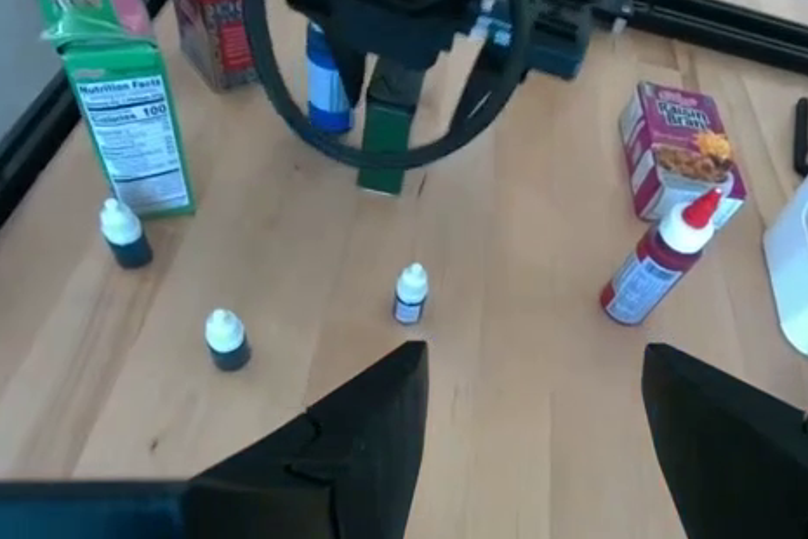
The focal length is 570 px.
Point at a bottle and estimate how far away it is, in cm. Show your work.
Location: (662, 258)
Edges: (644, 234), (685, 272)
Apparent size = √((685 − 644)² + (272 − 234)²) = 56 px
True size ≈ 3.2 cm
Distance from the camera = focal length × true size ÷ apparent size = 570 × 3.2 ÷ 56 = 32.6 cm
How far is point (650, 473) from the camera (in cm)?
33.1
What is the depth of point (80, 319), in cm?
30.4
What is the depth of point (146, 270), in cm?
32.8
